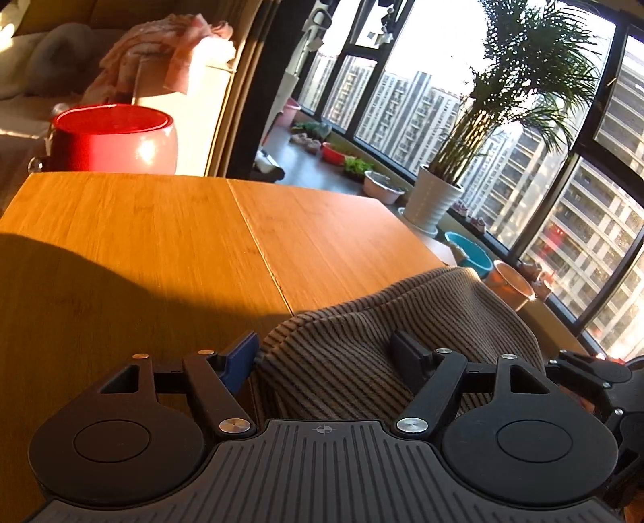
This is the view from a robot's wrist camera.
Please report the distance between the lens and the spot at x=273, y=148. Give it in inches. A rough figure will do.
Somewhere near 95 inches.
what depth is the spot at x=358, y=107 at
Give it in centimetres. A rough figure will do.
Looks like 277 centimetres.
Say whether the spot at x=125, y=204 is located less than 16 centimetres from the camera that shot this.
No.
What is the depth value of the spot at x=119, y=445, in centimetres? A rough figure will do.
4 centimetres from the camera.
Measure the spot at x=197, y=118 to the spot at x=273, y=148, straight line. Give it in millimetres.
~1920 millimetres
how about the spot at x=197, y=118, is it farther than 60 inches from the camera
No.
